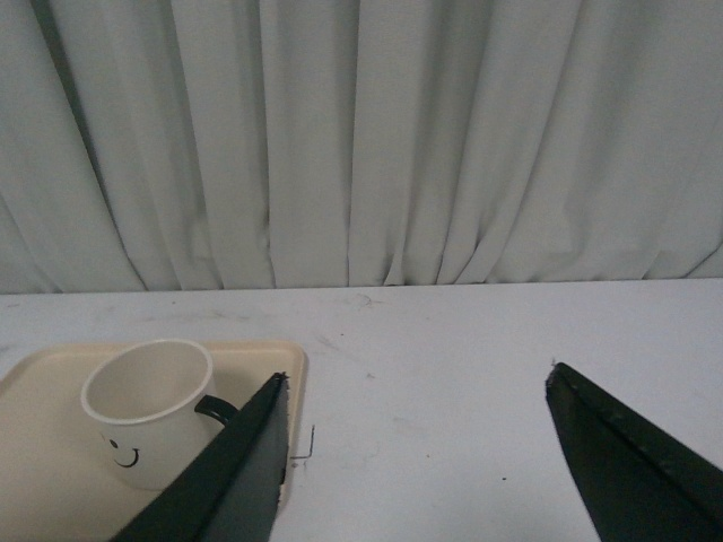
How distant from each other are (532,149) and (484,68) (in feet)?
0.35

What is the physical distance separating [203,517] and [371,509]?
1.081 feet

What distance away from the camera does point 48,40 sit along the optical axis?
0.44 meters

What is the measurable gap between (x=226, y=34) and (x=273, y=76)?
5.5cm

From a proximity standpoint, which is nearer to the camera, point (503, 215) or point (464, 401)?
point (464, 401)

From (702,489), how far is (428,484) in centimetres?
34.0

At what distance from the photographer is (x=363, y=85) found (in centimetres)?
44.1

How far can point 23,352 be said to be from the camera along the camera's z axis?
512 millimetres

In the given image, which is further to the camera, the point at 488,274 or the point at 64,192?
the point at 488,274

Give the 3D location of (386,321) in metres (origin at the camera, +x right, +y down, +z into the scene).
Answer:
(0.031, 0.056, 0.563)

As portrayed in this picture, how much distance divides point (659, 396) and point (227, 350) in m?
0.46

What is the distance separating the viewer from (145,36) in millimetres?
415

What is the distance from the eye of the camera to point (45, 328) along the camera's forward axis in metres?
0.55

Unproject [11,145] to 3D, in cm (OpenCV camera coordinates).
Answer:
(-37.2, -14.0, 47.4)

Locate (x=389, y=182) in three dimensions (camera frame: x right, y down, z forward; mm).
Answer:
(30, -105, 504)

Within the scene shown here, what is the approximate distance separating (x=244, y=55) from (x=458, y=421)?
40.6 centimetres

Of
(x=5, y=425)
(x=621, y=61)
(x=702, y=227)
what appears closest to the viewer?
(x=5, y=425)

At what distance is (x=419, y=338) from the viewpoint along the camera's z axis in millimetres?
535

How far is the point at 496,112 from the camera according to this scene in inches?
18.22

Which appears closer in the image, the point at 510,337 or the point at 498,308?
the point at 510,337

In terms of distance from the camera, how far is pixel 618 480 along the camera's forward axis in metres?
0.08

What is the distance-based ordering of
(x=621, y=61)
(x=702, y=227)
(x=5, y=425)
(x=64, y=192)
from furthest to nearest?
(x=702, y=227) → (x=64, y=192) → (x=621, y=61) → (x=5, y=425)

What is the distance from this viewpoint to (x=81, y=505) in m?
0.35
